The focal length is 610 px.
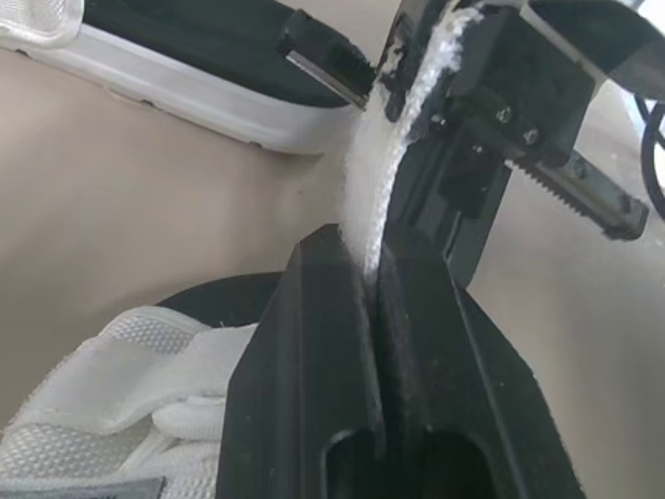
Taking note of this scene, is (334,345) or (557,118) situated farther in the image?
(557,118)

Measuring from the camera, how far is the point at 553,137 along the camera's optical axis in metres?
0.17

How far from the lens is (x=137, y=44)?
0.22 m

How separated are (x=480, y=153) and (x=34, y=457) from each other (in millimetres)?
131

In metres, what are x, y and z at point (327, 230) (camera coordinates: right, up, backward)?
(-0.001, 0.003, -0.085)

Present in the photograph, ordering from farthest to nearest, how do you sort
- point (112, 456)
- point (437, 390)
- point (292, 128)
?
point (292, 128) > point (112, 456) > point (437, 390)

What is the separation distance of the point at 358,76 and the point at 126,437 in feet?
0.40

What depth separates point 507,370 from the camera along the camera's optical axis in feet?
0.21

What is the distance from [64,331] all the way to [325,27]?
116 millimetres

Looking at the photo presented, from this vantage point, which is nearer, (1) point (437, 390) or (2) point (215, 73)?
(1) point (437, 390)

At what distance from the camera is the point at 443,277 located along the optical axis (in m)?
0.07

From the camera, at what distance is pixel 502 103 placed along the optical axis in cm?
16.0

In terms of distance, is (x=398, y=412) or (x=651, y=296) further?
(x=651, y=296)

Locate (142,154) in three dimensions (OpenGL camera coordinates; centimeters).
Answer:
(-6.9, 3.5, -21.9)

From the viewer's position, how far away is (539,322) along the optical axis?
0.850ft

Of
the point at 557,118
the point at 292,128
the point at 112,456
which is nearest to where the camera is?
the point at 112,456

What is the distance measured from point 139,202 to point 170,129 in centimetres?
4.4

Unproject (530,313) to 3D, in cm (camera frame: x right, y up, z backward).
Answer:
(8.2, -2.6, -26.1)

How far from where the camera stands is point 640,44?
11.5 centimetres

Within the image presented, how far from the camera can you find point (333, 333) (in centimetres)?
6.6

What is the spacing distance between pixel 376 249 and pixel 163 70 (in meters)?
0.17

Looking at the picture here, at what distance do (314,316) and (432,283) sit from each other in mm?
14

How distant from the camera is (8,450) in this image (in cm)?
10.6
